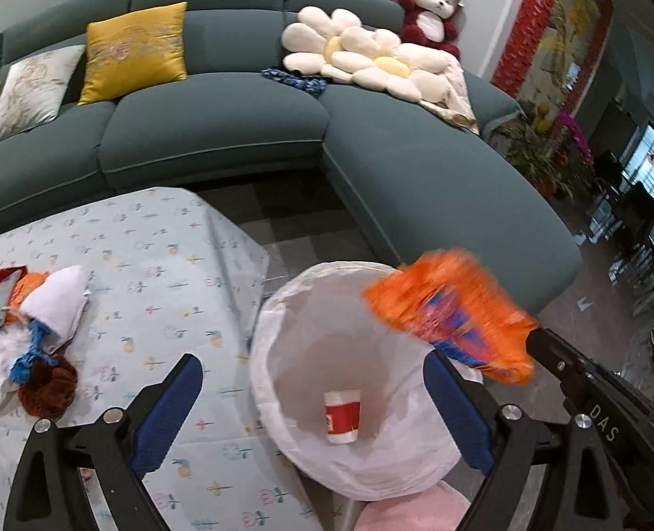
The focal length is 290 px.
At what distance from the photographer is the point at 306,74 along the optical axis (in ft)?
3.340

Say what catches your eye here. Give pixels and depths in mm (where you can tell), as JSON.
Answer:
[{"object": "red-and-orange wrapper scrap", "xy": [28, 284]}, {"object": "white bin bag", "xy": [272, 342], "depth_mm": 247}, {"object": "red band", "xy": [343, 417]}, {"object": "teal sectional sofa", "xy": [215, 130], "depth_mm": 697}, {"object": "red-and-white plush toy", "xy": [432, 12]}]

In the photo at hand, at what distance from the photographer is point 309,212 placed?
109.9cm

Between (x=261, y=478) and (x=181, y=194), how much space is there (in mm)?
393

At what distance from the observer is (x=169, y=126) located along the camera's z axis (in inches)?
25.24

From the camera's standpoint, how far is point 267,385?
22.0 centimetres

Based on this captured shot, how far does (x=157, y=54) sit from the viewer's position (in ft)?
2.273

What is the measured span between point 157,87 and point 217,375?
1003 mm

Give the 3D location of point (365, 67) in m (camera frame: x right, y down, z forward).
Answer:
(0.179, -0.855, 1.033)

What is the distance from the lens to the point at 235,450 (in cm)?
20.8

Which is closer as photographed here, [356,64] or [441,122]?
[441,122]

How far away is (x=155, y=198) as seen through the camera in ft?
1.241

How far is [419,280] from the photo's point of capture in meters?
0.181

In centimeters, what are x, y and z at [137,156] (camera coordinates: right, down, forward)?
(-50.3, -29.7, 61.7)

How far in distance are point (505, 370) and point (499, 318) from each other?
41 mm

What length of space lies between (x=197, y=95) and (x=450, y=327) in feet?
3.051

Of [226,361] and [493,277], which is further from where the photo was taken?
[493,277]

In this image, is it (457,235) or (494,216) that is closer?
(457,235)
